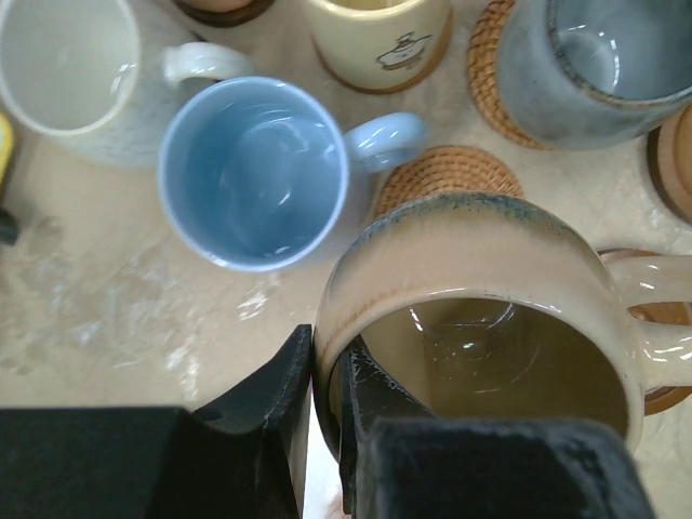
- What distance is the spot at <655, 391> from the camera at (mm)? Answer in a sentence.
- The estimated depth of the spot at <655, 391> from the camera is 265mm.
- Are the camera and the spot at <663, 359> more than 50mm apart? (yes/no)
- Yes.
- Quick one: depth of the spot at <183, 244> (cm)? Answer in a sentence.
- Seen from the camera, the spot at <183, 244> lies at a depth of 29.8cm.
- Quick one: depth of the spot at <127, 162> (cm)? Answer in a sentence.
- From the lens, the spot at <127, 162> is about 23.5cm away.
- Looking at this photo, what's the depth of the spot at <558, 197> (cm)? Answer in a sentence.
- The depth of the spot at <558, 197> is 27.0cm.
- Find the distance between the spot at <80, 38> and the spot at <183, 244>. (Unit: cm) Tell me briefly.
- Straight-line distance, the spot at <80, 38> to the spot at <183, 244>: 13.4cm.
